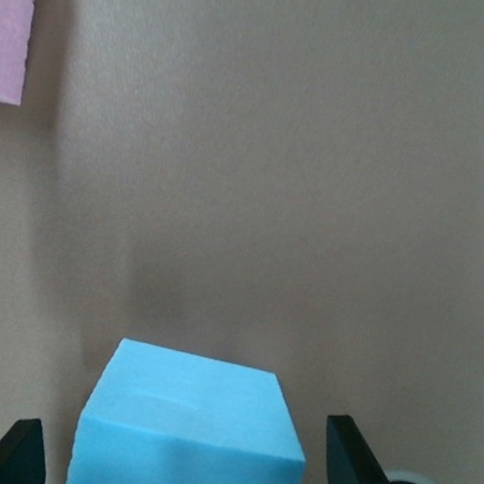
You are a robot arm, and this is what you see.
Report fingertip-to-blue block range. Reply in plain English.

4.2 centimetres from the fingertips.

